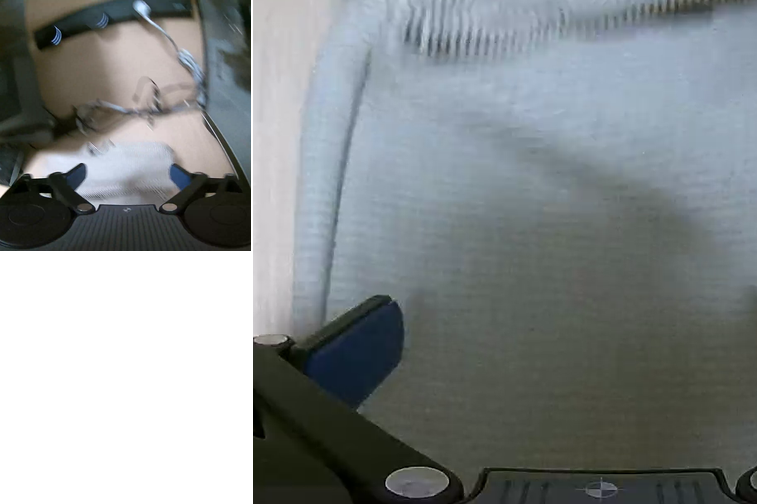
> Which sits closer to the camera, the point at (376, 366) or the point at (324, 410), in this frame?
point at (324, 410)
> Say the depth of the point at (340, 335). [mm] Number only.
113
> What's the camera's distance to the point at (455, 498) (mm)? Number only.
67
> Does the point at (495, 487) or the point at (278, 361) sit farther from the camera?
point at (278, 361)
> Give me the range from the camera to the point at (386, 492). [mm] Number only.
66
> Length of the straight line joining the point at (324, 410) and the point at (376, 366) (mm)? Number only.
41
